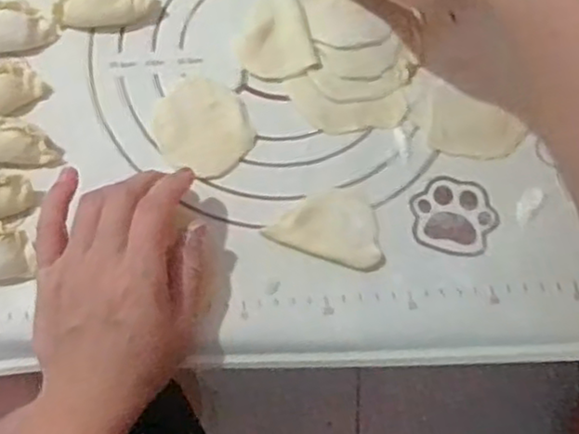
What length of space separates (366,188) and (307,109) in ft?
0.20

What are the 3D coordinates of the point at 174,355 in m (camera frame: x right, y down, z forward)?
(-0.061, 0.073, 0.351)

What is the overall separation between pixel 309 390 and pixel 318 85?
568 millimetres

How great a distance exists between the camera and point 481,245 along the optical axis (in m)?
0.43

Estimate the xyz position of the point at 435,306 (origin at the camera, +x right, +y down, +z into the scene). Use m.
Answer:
(0.079, 0.052, 0.408)

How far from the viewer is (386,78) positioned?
1.450ft

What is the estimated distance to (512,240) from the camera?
43.4cm

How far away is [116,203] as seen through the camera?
35.0 centimetres

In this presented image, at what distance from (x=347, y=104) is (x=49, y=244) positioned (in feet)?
0.65

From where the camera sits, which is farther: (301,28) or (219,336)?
(301,28)

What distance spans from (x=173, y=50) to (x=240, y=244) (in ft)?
0.44

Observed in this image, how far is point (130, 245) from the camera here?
0.34 metres

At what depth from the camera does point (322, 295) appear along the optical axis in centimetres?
40.1

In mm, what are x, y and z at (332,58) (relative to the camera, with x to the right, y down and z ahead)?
(22, -97, 445)

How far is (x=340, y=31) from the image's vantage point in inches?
17.77

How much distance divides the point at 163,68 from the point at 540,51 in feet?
0.69

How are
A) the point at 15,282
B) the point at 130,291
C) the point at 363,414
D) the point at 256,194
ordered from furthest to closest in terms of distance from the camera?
1. the point at 363,414
2. the point at 256,194
3. the point at 15,282
4. the point at 130,291

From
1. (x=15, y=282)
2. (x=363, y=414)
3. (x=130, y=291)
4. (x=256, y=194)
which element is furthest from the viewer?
(x=363, y=414)

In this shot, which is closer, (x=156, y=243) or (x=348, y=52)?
(x=156, y=243)

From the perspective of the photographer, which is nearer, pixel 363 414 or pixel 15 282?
pixel 15 282

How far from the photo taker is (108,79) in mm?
427

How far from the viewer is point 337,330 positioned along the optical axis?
398 millimetres

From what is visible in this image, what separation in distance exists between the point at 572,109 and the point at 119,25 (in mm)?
261
